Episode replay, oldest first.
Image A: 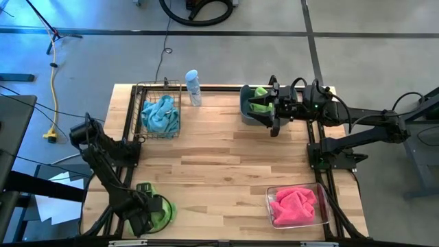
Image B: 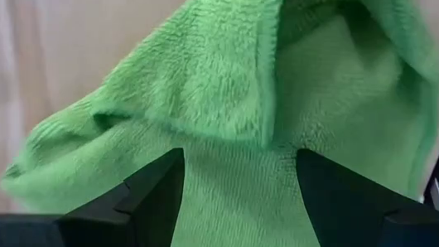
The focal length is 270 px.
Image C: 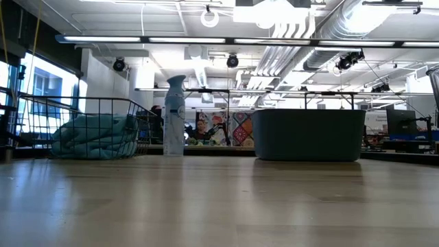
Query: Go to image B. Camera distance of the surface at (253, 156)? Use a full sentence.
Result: From the lens, the surface at (253, 156) is about 12.9 cm away.
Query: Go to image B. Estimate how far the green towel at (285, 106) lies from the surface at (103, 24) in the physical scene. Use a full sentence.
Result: The actual distance between the surface at (103, 24) and the green towel at (285, 106) is close to 9.8 cm.
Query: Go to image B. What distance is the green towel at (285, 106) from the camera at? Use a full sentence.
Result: The distance between the lens and the green towel at (285, 106) is 12.4 cm.
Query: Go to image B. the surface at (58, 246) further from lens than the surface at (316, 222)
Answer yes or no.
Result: no
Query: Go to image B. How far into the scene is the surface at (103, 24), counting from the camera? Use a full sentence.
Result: Seen from the camera, the surface at (103, 24) lies at a depth of 13.2 cm.
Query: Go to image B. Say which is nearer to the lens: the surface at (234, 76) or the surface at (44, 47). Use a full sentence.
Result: Of the surface at (44, 47) and the surface at (234, 76), the one nearer the lens is the surface at (234, 76).
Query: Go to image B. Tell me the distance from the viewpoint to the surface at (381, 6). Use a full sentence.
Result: The z-distance from the camera to the surface at (381, 6) is 10.9 cm.
